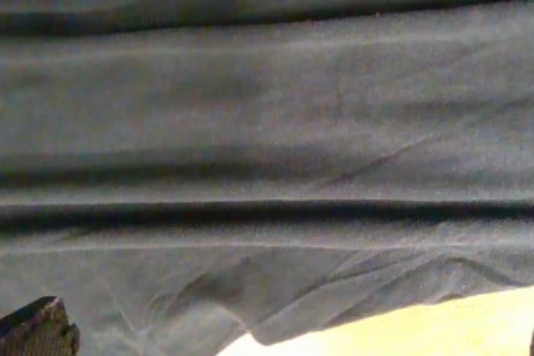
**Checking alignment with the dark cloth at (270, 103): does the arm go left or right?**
left

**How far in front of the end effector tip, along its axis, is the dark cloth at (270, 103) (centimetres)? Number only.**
14.5

